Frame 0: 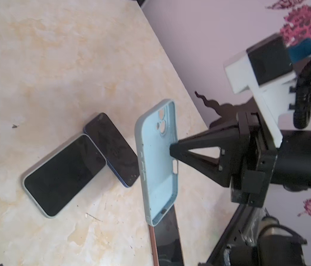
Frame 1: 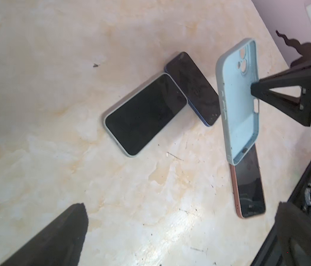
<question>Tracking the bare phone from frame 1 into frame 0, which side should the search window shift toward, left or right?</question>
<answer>left</answer>
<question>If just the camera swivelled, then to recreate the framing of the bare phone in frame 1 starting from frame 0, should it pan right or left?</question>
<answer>left</answer>
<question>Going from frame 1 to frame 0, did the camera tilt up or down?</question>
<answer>up</answer>
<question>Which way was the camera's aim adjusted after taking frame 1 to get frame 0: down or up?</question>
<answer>up</answer>
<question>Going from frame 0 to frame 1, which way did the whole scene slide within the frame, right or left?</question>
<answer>right</answer>
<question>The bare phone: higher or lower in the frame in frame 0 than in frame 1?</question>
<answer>lower</answer>
